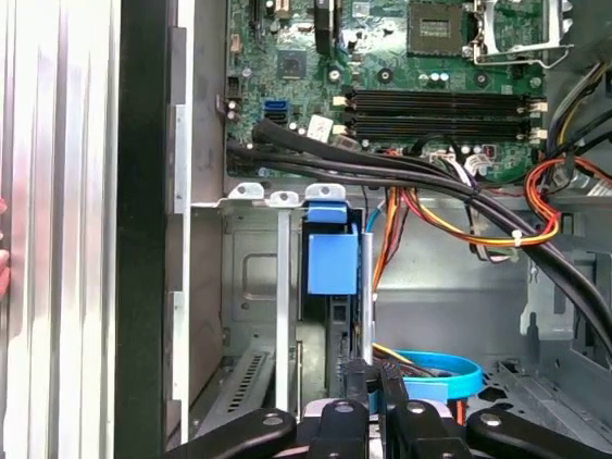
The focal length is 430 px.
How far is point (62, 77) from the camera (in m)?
0.336
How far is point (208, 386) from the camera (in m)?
0.269
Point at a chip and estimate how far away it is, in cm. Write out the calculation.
Position in the image: (433, 22)
Endpoints: (408, 29), (461, 29)
Size in pixels = 461 − 408 = 53 px
Physical size ≈ 4.1 cm
Depth = focal length × physical size ÷ size in pixels = 430 × 4.1 ÷ 53 = 33.3 cm
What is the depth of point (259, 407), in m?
0.235
